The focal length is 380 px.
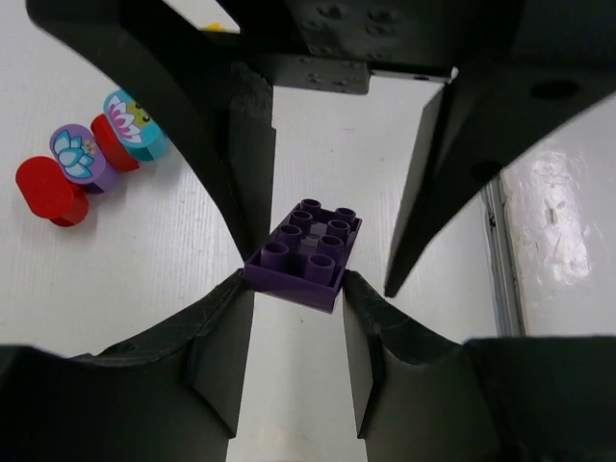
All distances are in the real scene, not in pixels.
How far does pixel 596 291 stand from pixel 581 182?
0.14 meters

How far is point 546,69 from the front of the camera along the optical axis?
0.198 feet

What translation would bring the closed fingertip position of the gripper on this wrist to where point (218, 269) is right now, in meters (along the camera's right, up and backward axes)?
(-0.088, -0.018, -0.235)

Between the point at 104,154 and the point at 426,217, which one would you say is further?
the point at 104,154

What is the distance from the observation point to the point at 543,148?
1.560 feet

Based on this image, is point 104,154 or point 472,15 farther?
point 104,154

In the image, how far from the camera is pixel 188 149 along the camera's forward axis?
0.11m

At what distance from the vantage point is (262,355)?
37.1 cm

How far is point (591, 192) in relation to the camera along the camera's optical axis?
0.47 meters

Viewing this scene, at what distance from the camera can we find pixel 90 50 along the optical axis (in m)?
0.08

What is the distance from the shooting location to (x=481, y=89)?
0.07 m

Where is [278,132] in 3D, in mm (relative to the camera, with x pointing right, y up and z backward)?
(-37, 119, -431)

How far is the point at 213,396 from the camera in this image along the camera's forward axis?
86mm

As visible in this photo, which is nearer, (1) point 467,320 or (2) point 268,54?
(2) point 268,54

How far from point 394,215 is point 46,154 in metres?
0.38

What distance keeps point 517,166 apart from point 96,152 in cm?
47.1

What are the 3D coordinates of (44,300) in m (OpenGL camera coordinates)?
(-0.254, -0.061, -0.355)

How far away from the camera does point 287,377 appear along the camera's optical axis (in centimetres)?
37.0

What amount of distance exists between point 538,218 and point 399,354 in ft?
1.52

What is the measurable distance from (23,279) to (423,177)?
1.319 feet

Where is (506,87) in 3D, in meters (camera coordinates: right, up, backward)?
(0.035, 0.027, -0.067)

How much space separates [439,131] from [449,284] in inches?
14.08

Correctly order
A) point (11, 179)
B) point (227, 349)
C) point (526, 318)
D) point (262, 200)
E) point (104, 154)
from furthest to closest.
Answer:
1. point (526, 318)
2. point (11, 179)
3. point (104, 154)
4. point (262, 200)
5. point (227, 349)

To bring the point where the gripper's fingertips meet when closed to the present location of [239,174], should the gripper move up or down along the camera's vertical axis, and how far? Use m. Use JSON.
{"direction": "up", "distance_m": 0.036}

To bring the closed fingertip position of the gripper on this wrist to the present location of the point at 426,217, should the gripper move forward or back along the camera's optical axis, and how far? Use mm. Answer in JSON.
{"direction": "back", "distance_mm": 38}

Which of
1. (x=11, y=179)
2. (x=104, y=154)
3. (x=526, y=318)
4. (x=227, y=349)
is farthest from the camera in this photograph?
(x=526, y=318)

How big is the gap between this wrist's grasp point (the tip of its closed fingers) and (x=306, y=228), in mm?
20
